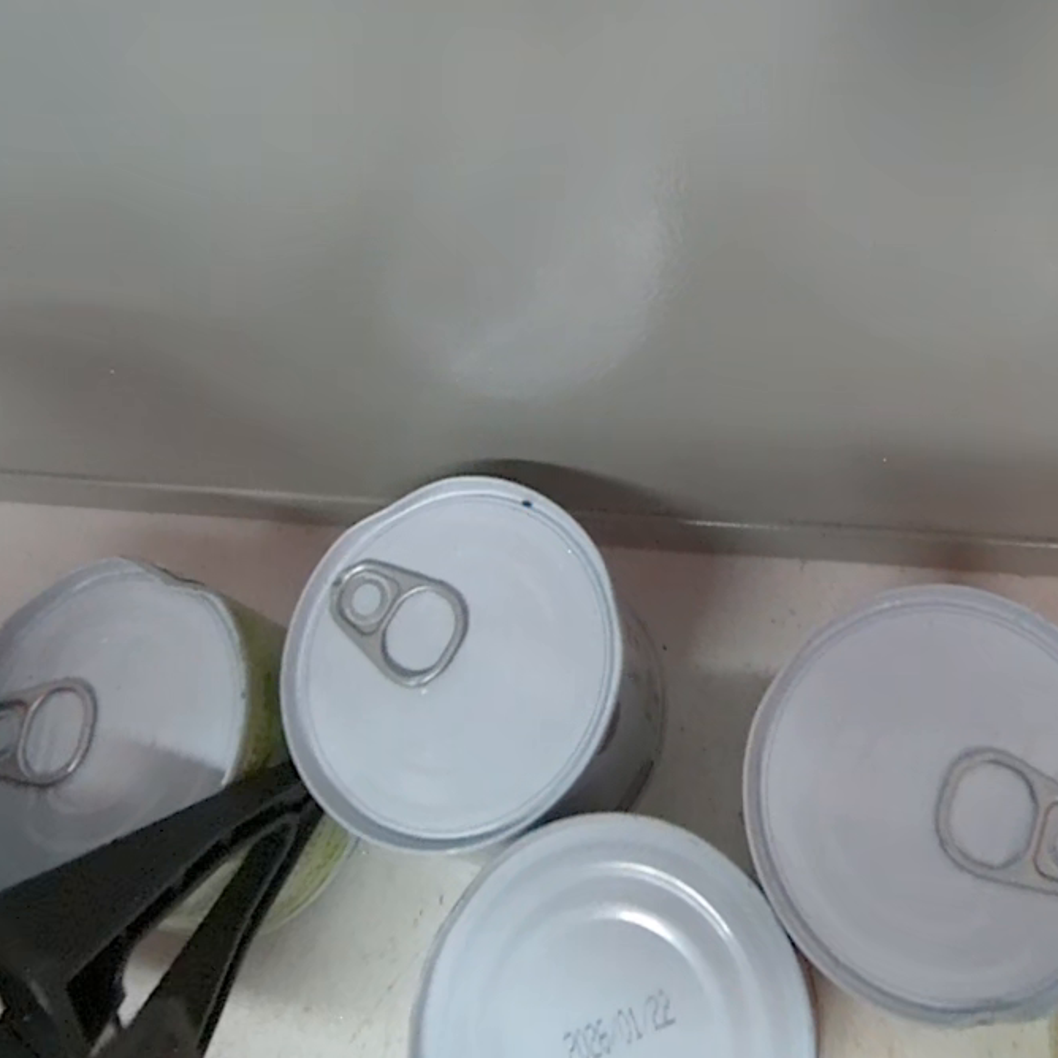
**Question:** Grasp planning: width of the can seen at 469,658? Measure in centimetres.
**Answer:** Approx. 7.7 cm

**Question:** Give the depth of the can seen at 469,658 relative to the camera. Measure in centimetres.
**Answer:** Approx. 22.8 cm

